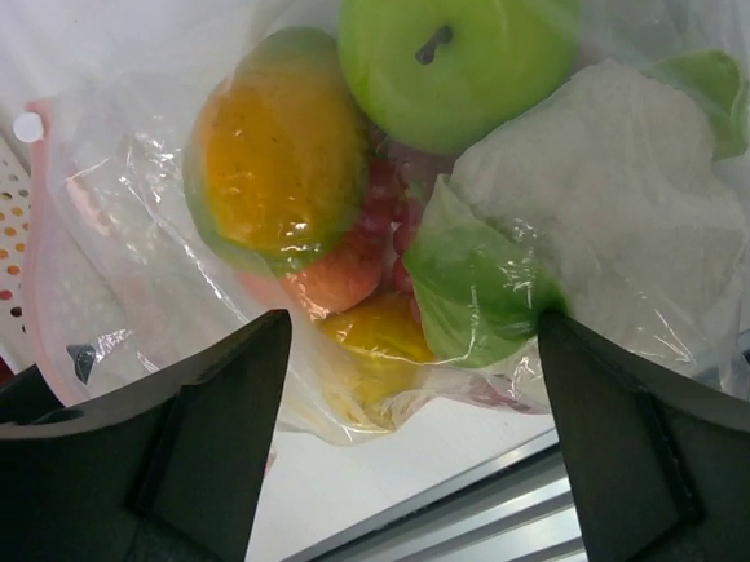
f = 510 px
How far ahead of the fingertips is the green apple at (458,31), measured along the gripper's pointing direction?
61 millimeters

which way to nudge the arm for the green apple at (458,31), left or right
right

